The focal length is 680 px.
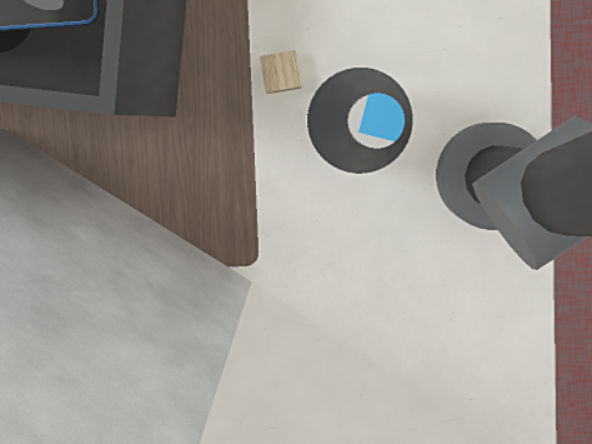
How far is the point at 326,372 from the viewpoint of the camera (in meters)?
0.708

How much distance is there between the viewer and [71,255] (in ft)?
1.559

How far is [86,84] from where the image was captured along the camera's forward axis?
0.664 m

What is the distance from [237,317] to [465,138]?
0.269 m

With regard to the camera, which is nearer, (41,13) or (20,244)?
(20,244)

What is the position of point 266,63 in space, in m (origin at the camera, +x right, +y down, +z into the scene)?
(-0.027, -0.148, 0.629)

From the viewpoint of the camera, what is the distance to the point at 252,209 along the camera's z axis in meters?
0.683

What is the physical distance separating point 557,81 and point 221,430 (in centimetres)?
119.8

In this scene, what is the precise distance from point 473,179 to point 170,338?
12.25 inches

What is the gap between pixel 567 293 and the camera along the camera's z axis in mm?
1619

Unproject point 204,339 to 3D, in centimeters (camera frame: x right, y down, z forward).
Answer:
(-6.4, 8.2, 47.9)

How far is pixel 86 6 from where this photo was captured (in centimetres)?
50.3

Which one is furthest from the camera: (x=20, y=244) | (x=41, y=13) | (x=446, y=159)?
(x=446, y=159)

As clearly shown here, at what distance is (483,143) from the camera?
0.637 metres

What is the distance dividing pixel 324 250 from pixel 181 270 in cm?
16.1

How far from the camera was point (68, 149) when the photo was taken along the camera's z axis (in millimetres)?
676

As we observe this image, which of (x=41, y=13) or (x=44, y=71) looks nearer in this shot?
(x=41, y=13)

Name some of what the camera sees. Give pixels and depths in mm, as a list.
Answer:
- cube [280, 71]: 630 mm
- bottle [365, 120]: 372 mm
